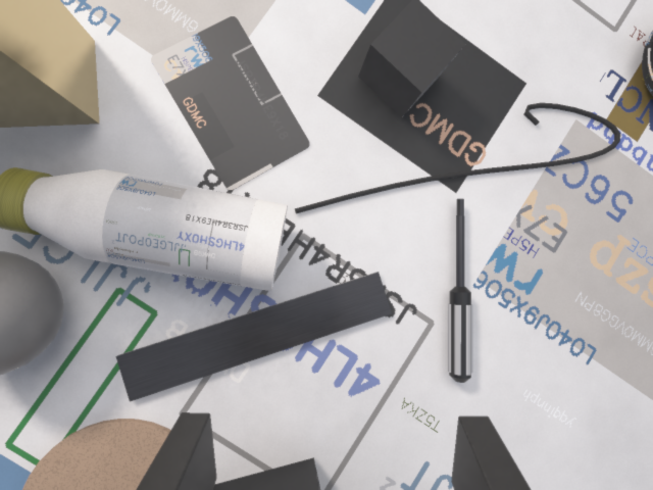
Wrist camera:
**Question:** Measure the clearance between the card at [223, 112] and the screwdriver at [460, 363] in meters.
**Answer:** 0.089

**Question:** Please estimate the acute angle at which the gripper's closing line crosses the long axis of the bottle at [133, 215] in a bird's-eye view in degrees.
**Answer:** 10

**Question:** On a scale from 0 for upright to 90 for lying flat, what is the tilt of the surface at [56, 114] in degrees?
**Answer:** 0

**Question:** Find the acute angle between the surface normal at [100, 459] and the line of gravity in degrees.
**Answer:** 0

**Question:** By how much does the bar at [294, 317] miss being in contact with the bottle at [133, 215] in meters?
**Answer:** 0.014

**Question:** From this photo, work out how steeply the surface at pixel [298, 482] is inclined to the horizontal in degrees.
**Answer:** 90

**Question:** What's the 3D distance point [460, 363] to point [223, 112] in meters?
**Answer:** 0.191

